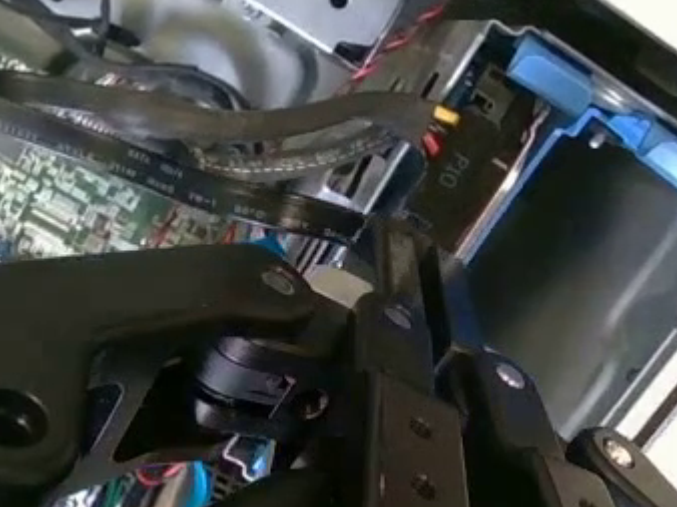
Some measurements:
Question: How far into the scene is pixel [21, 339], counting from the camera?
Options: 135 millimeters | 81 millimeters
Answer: 81 millimeters

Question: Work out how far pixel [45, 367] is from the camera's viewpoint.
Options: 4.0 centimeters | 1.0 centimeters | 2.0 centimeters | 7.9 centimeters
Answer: 7.9 centimeters

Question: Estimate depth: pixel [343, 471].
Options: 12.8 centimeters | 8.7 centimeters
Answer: 8.7 centimeters

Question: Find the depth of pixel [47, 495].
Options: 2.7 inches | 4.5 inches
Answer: 2.7 inches

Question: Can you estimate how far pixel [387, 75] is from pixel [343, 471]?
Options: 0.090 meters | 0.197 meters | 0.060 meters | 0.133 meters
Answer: 0.133 meters

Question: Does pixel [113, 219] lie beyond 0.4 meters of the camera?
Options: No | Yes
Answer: No

